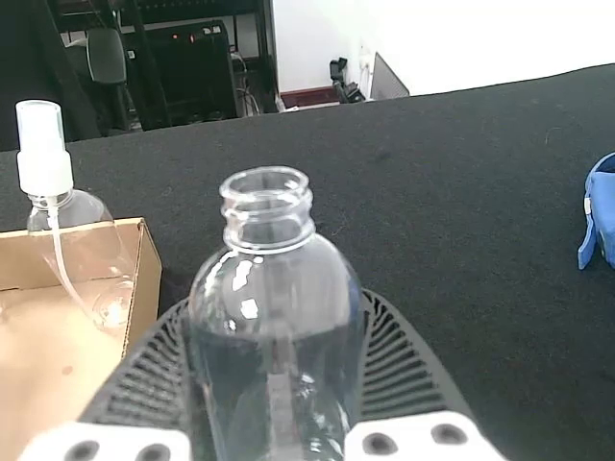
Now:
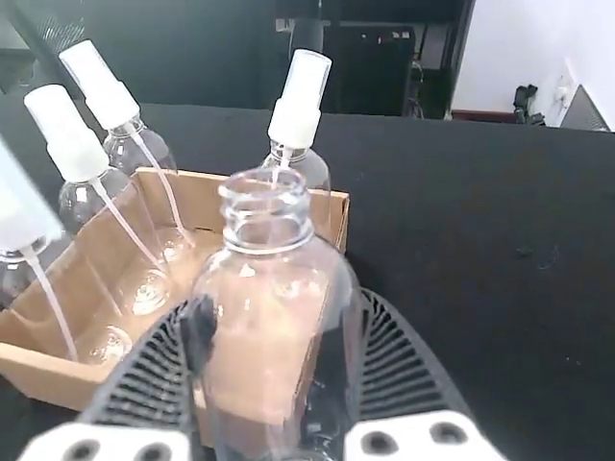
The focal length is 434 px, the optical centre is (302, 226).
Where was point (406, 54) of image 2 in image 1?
[222, 48]
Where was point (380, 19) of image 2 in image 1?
[186, 17]
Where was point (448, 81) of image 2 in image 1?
[269, 66]
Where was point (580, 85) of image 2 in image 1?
[376, 52]
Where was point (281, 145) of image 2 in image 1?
[40, 196]
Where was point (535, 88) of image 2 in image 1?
[345, 60]
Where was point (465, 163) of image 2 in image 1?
[263, 156]
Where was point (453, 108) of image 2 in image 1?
[280, 91]
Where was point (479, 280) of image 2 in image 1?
hidden
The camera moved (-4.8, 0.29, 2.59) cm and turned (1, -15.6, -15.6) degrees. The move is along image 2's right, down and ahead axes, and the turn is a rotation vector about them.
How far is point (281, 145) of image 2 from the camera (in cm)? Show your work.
Match in image 1: (40, 196)
Lens distortion: small
Without the rotation = (40, 196) rotated by (-1, 15.6, 15.6) degrees = (195, 160)
Shift in x = 195 − 281 = -86 px
Pixels from centre = 195 − 302 = -107 px
Depth = (focal length × move right − pixels from centre × move ahead) / shift = (434 × (-4.8) − (-107) × 2.59) / (-86) = (-2083.2 − (-277.13)) / (-86) = -1806.07 / (-86) = 21.0 cm
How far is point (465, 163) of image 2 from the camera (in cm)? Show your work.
Match in image 1: (263, 156)
Lens distortion: small
Without the rotation = (263, 156) rotated by (-1, 15.6, 15.6) degrees = (400, 171)
Shift in x = 400 − 465 = -65 px
Pixels from centre = 400 − 302 = 98 px
Depth = (focal length × move right − pixels from centre × move ahead) / shift = (434 × (-4.8) − 98 × 2.59) / (-65) = (-2083.2 − 253.82) / (-65) = -2337.02 / (-65) = 36.0 cm
